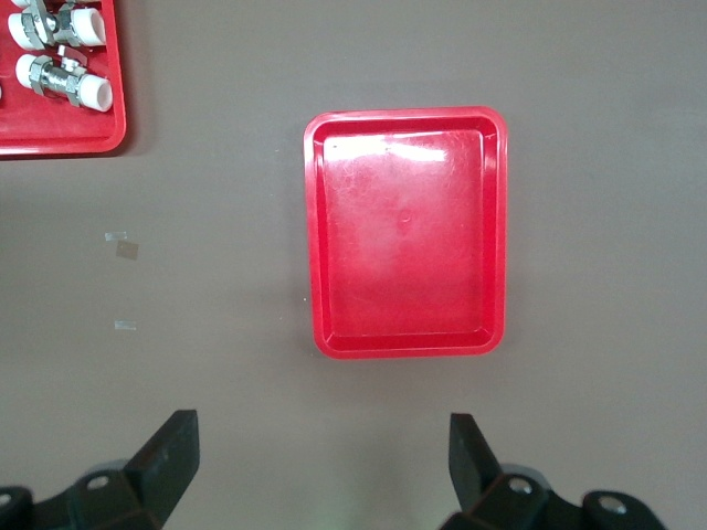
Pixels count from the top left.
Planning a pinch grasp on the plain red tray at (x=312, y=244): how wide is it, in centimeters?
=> 26.6
